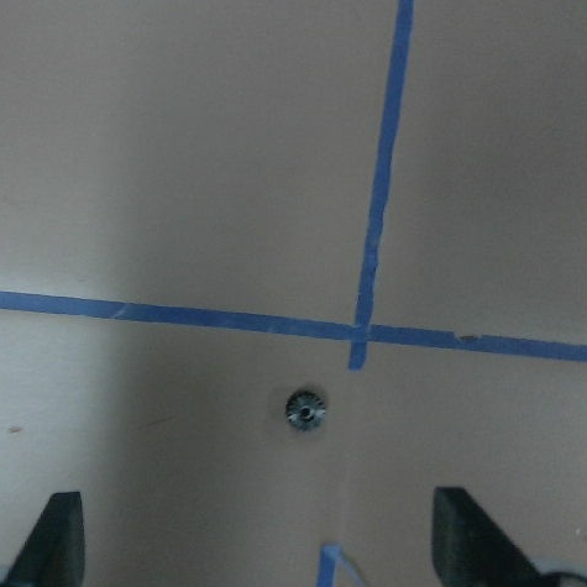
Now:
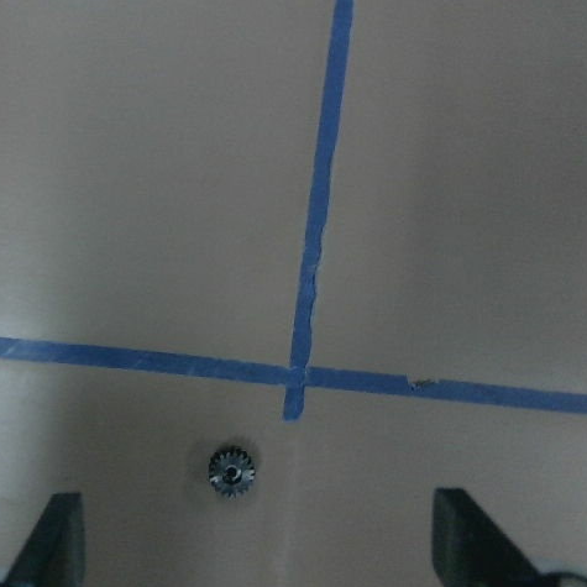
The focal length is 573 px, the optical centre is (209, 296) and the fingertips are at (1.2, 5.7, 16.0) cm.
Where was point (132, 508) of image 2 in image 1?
[220, 442]
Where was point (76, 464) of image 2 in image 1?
[173, 406]
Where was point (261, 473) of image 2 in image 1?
[329, 413]
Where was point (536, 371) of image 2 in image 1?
[565, 327]
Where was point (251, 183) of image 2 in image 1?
[321, 170]
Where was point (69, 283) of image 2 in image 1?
[167, 254]
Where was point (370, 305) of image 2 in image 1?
[424, 273]
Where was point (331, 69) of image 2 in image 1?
[393, 71]
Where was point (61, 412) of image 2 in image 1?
[162, 363]
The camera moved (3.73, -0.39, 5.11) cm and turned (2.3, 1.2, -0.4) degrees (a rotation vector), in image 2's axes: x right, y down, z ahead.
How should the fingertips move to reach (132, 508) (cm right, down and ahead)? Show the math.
Same point in image 1: (220, 442)
Lens distortion: small
Corrected for the turn = (220, 442) rotated by (-2.3, -1.2, 0.4) degrees = (207, 467)
Parallax in x = 207 - 132 = 75 px
Pixels from centre = 207 - 209 = -2 px
Depth = (focal length × move right - pixels from centre × move ahead) / parallax = (573 × 3.73 - (-2) × 5.11) / 75 = (2137.29 - (-10.22)) / 75 = 2147.51 / 75 = 28.6 cm
Right of the camera = (x - centre x) × depth / focal length = (132 - 209) × 28.6 / 573 = -3.8 cm
Down from the camera = (y - centre y) × depth / focal length = (508 - 296) × 28.6 / 573 = 10.6 cm
Offset = (right, down, depth) - fingertips = (-3.8, 10.6, 28.6) - (1.2, 5.7, 16.0) = (-5.0, 4.9, 12.6) cm
Would closing now pinch that exact spot? no
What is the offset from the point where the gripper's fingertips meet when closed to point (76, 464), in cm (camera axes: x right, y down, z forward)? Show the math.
Same point in image 1: (173, 406)
Lens distortion: small
Corrected for the turn = (173, 406) rotated by (-2.3, -1.2, 0.4) degrees = (160, 430)
Parallax in x = 160 - 76 = 84 px
Pixels from centre = 160 - 209 = -49 px
Depth = (focal length × move right - pixels from centre × move ahead) / parallax = (573 × 3.73 - (-49) × 5.11) / 84 = (2137.29 - (-250.39)) / 84 = 2387.68 / 84 = 28.4 cm
Right of the camera = (x - centre x) × depth / focal length = (76 - 209) × 28.4 / 573 = -6.6 cm
Down from the camera = (y - centre y) × depth / focal length = (464 - 296) × 28.4 / 573 = 8.3 cm
Offset = (right, down, depth) - fingertips = (-6.6, 8.3, 28.4) - (1.2, 5.7, 16.0) = (-7.8, 2.6, 12.4) cm
Would closing now pinch that exact spot? no
